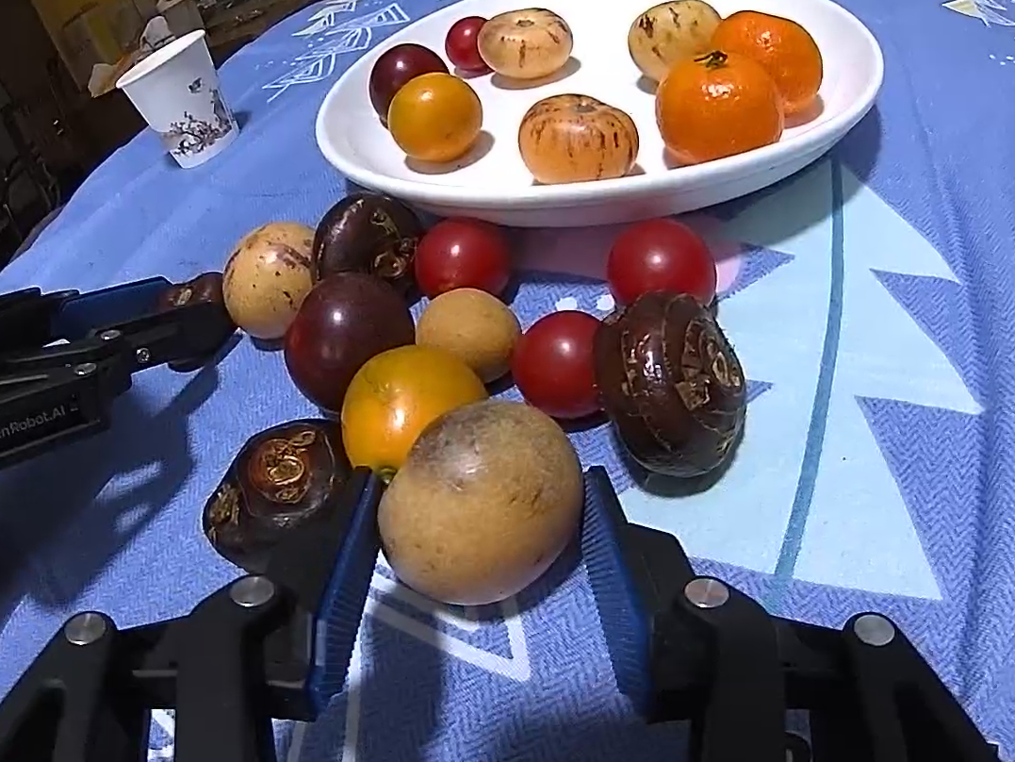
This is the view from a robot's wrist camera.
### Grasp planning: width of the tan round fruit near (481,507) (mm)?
34 mm

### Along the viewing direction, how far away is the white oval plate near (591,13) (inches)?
12.1 in

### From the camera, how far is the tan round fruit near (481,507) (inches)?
3.9 in

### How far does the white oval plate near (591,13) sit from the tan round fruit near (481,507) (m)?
0.312 m

